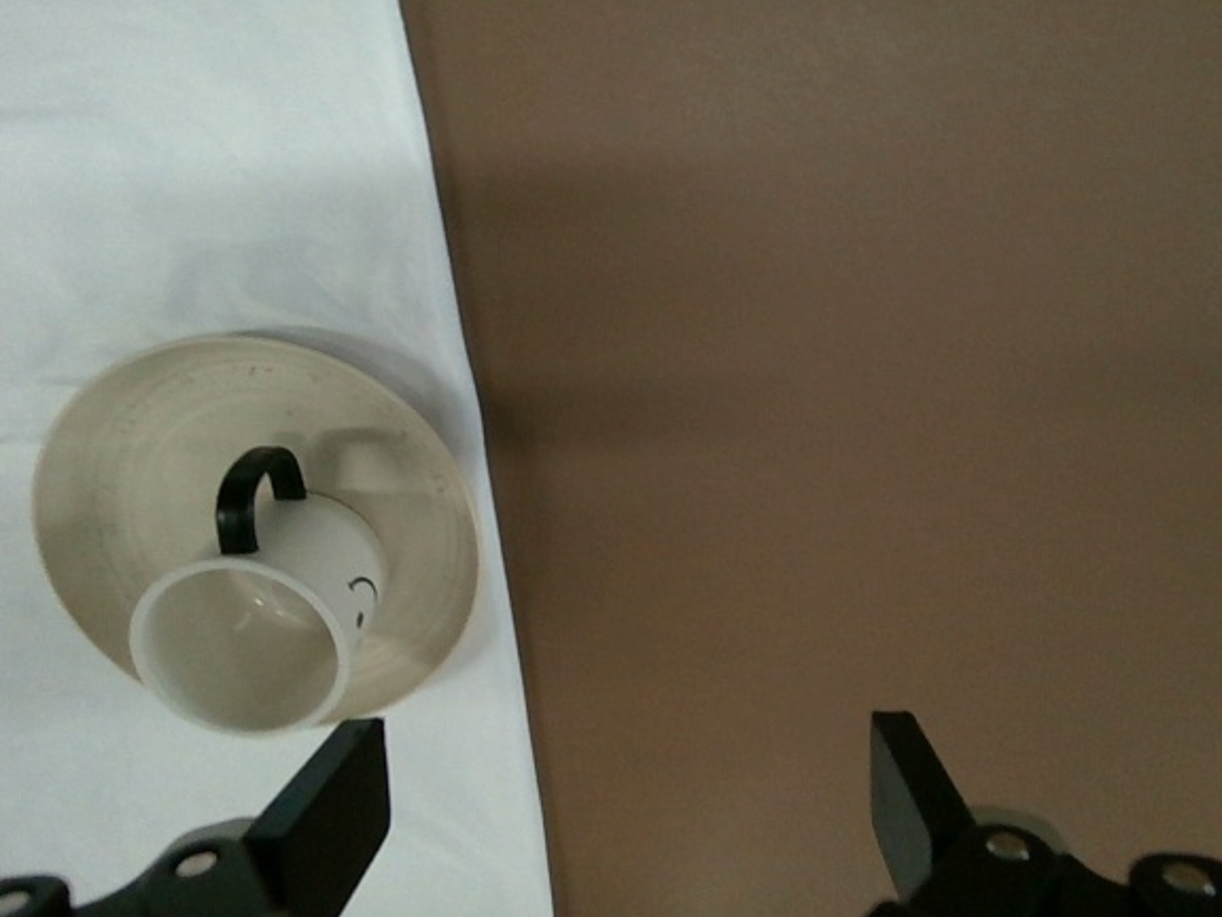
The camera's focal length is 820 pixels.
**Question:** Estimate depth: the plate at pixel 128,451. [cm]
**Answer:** Around 42.0 centimetres

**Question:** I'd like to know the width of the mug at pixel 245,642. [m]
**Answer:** Around 0.080 metres

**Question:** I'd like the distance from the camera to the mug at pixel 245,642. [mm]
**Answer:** Around 444 millimetres

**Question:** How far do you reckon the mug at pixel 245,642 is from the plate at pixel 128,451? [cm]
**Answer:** Around 11.7 centimetres

